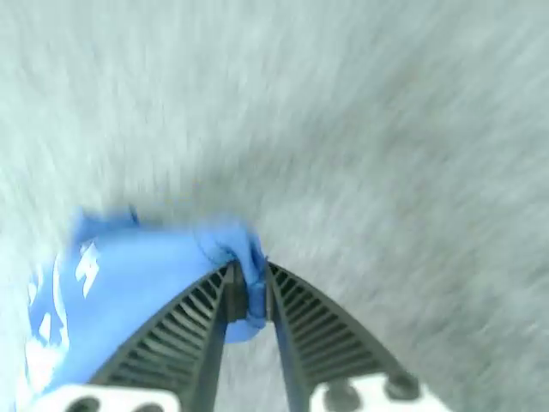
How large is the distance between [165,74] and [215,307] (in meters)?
0.24

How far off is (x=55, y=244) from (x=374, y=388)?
301 mm

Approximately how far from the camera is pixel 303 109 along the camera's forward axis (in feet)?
0.93

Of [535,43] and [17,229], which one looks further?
[17,229]

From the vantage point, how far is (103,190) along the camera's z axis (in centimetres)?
30.4

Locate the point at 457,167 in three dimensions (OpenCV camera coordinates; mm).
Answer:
(127, -27, 267)

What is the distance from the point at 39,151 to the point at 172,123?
0.372ft

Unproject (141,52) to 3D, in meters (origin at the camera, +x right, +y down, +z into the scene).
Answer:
(-0.101, -0.118, 0.300)

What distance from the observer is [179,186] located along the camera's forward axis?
0.966 feet

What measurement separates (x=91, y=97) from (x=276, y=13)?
15.7 cm

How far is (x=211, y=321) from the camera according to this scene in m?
0.10

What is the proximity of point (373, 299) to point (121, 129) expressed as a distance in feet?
0.75

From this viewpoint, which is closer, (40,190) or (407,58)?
(407,58)

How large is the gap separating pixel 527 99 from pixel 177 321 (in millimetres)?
273

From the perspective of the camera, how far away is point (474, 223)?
26.4 cm

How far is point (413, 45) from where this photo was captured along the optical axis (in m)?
0.27

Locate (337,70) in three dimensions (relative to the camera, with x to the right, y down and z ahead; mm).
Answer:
(47, -98, 279)

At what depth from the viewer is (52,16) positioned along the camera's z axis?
310 millimetres

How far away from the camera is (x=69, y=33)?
0.31m

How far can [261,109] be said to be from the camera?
11.28 inches

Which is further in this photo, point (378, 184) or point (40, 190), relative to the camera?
point (40, 190)
